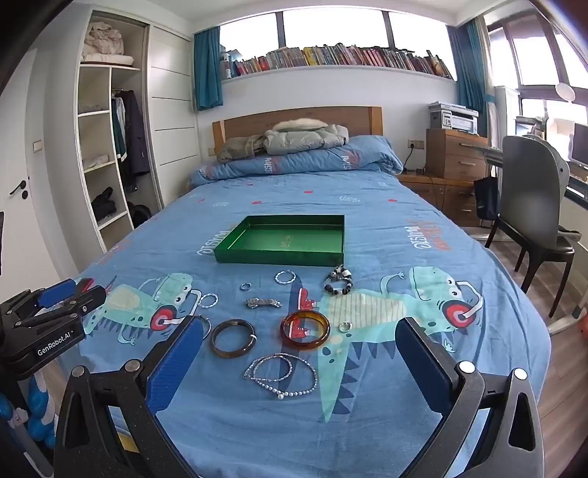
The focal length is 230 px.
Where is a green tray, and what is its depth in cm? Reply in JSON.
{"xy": [309, 239], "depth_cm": 58.9}
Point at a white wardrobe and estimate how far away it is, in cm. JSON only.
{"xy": [172, 95], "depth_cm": 143.5}
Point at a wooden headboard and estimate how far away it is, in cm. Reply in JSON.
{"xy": [362, 120], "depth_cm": 170.2}
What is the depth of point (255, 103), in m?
1.774
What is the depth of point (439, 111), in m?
1.383
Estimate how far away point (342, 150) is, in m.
1.474
